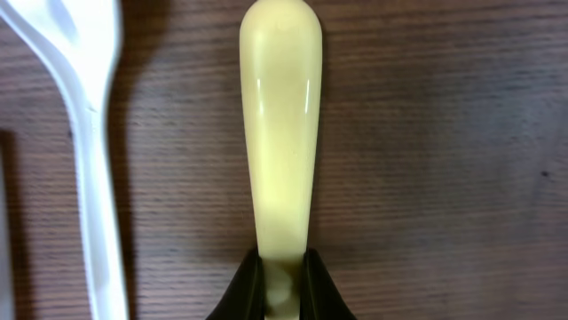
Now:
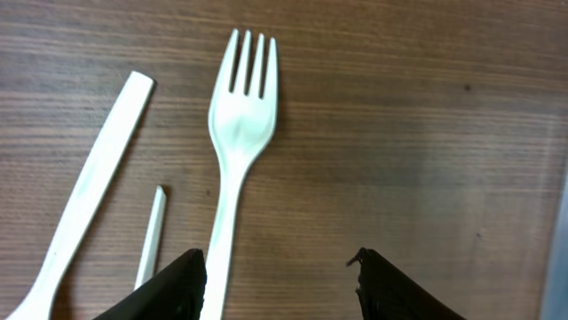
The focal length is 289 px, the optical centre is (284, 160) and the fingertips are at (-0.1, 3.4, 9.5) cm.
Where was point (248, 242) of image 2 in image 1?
[153, 203]
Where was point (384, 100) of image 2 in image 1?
out of view
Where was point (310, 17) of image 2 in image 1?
out of view
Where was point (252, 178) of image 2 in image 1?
[135, 105]
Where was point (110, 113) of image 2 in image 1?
out of view
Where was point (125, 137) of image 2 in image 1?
out of view
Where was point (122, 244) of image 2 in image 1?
out of view
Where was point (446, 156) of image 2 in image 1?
[490, 38]
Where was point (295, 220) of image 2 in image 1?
[220, 168]
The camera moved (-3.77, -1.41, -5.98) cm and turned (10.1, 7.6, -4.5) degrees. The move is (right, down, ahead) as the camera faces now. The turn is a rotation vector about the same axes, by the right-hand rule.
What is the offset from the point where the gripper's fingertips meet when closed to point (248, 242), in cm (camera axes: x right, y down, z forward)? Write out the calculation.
In image 1: (153, 203)
Lens distortion: small
Without the rotation = (153, 203) rotated by (-10.1, -7.6, 4.5) degrees = (91, 249)
Disparity in x = 91 − 248 = -157 px
Pixels from centre = 91 − 284 = -193 px
Depth = (focal length × move right − pixels from centre × move ahead) / disparity = (289 × (-3.77) − (-193) × (-5.98)) / (-157) = (-1089.53 − 1154.14) / (-157) = -2243.67 / (-157) = 14.3 cm
Right of the camera = (x − centre x) × depth / focal length = (248 − 284) × 14.3 / 289 = -1.8 cm
Down from the camera = (y − centre y) × depth / focal length = (242 − 160) × 14.3 / 289 = 4.1 cm
Offset = (right, down, depth) − fingertips = (-1.8, 4.1, 14.3) − (-0.1, 3.4, 9.5) = (-1.7, 0.7, 4.8) cm
Would closing now pinch that exact spot? no
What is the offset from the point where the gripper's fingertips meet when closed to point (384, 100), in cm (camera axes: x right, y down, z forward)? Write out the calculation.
In image 1: out of view, so can't triangulate
Estimated depth ≈ 14.8 cm
Right of the camera = (x − centre x) × depth / focal length = (384 − 284) × 14.8 / 289 = 5.1 cm
Down from the camera = (y − centre y) × depth / focal length = (100 − 160) × 14.8 / 289 = -3.1 cm
Offset = (right, down, depth) − fingertips = (5.1, -3.1, 14.8) − (-0.1, 3.4, 9.5) = (5.2, -6.5, 5.3) cm
Would closing now pinch that exact spot? no
